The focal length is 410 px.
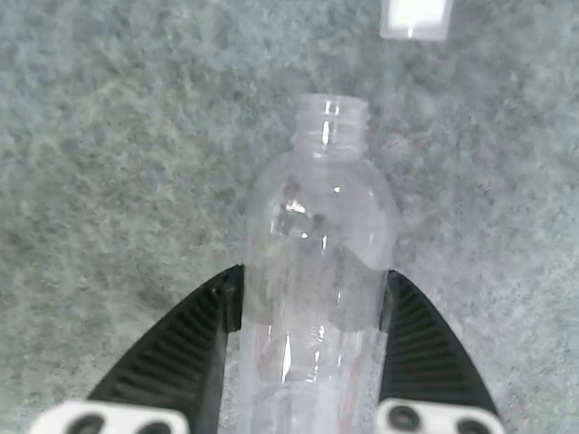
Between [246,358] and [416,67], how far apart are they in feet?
0.37

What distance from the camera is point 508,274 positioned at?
0.510 ft

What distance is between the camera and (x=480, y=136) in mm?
133

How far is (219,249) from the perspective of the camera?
0.13 metres

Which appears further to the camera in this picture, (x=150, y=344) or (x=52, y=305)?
(x=52, y=305)

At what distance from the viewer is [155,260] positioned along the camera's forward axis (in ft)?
0.43

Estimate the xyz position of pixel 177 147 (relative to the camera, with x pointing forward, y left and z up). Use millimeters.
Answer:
(120, 35, 21)

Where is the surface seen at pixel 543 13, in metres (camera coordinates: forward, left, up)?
(0.122, -0.074, 0.061)

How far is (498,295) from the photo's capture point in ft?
0.52

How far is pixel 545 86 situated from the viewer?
0.428 ft

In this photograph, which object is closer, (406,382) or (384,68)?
(406,382)

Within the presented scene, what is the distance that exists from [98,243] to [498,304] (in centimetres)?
14.6

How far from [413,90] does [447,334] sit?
72mm

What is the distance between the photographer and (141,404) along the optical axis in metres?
0.08

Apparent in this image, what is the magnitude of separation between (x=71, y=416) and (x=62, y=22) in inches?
3.68

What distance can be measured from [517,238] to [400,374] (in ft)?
0.29

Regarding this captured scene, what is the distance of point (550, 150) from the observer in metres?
0.14

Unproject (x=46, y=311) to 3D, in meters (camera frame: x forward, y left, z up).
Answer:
(0.132, 0.081, -0.030)

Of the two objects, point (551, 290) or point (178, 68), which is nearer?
point (178, 68)

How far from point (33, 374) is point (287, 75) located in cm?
13.0

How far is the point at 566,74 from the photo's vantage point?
0.427 feet
